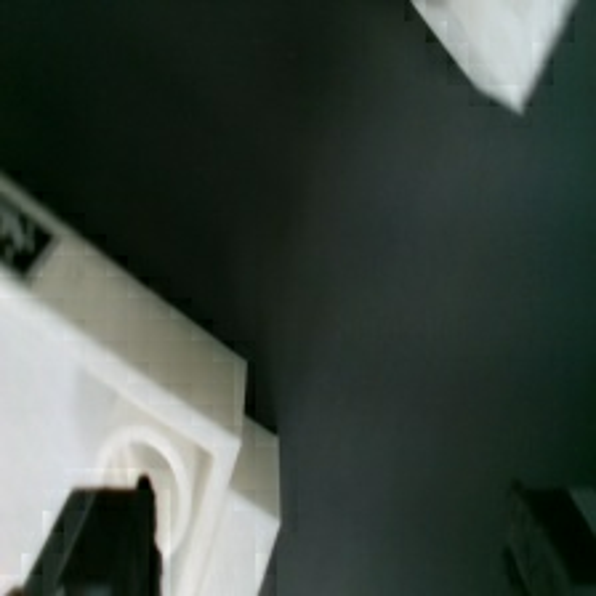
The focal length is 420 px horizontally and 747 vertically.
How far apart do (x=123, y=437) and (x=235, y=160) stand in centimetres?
7.2

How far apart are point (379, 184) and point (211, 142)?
0.203ft

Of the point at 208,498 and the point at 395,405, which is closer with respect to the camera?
the point at 208,498

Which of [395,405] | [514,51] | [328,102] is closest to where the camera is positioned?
[514,51]

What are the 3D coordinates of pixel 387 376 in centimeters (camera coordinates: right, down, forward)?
(3.6, 2.0, 17.6)

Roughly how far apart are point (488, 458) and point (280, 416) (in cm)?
9.4

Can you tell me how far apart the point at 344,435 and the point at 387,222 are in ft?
0.182

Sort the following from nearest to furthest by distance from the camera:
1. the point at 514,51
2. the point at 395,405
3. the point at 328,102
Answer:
the point at 514,51 → the point at 328,102 → the point at 395,405

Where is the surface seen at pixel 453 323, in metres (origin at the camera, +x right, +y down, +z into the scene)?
(0.062, 0.007, 0.173)

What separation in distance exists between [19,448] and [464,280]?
182mm

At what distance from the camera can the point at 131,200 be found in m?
0.151

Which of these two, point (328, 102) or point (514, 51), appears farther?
point (328, 102)

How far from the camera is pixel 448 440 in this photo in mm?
186

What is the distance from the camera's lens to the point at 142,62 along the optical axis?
141 mm

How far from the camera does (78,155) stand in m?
0.146

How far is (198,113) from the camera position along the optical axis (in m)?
0.146

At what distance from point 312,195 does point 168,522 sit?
88 millimetres

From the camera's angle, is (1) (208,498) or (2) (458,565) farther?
(2) (458,565)

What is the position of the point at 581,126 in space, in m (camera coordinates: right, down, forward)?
(0.105, -0.035, 0.158)

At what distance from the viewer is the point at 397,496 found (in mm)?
191

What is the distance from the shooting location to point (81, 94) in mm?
142

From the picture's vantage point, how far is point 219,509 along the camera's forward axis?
150 mm

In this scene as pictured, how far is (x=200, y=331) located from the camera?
164 millimetres
